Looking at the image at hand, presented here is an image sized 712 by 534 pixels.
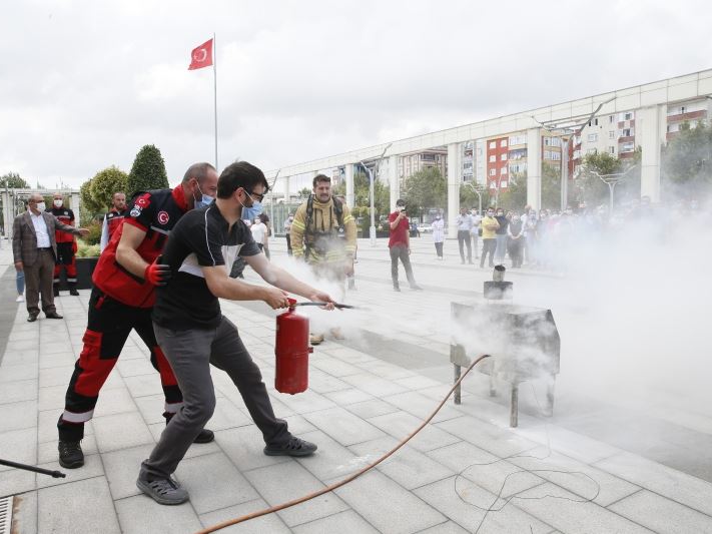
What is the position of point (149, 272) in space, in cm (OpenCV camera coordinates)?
(-104, 3, 286)

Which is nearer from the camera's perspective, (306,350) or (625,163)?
(306,350)

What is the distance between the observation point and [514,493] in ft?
9.53

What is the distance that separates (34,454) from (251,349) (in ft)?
10.0

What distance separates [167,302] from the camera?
288cm

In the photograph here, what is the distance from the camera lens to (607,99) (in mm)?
24586

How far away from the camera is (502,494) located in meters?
2.89

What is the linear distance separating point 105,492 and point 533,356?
2.68m

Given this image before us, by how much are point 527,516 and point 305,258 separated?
4529mm

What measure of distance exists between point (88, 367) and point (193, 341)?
83 centimetres

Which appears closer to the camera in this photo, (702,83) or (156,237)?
(156,237)

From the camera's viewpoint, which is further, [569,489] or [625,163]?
[625,163]

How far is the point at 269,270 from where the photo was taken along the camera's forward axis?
133 inches

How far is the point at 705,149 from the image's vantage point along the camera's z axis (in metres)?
8.05

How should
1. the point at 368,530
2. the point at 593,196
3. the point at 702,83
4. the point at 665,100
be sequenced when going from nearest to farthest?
1. the point at 368,530
2. the point at 702,83
3. the point at 665,100
4. the point at 593,196

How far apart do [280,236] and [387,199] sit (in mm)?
32418

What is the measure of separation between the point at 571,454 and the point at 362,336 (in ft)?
12.3

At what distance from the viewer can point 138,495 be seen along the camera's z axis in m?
2.96

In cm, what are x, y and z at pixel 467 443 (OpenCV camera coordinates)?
(70, 112, 357)

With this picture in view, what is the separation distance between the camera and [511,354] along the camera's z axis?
148 inches

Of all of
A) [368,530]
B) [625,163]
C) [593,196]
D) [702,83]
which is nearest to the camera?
[368,530]

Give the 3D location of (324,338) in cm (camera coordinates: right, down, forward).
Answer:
(-38, 86, 685)

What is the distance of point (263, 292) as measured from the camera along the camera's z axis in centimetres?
287
